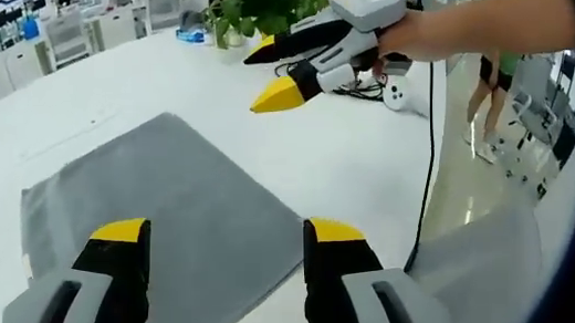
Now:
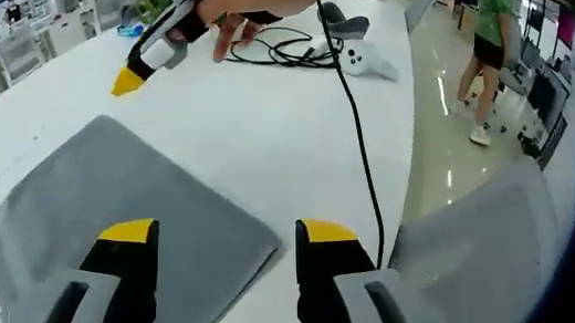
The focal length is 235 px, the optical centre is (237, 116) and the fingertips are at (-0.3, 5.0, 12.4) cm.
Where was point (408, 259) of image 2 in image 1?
[422, 269]
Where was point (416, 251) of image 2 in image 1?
[429, 263]
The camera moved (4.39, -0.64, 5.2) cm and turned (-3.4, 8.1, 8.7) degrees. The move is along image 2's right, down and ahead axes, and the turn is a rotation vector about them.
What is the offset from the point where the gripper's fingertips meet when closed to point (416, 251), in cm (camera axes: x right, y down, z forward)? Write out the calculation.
Match in image 1: (429, 263)
Lens distortion: too large to triangulate
Estimated depth ≈ 16.2 cm
Right of the camera ≈ 19.1 cm
Down from the camera ≈ 14.5 cm
From the fingertips = (right, down, depth) − fingertips = (19.1, 14.5, 16.2) − (-0.3, 5.0, 12.4) = (19.4, 9.5, 3.8) cm
Between the fingers? no
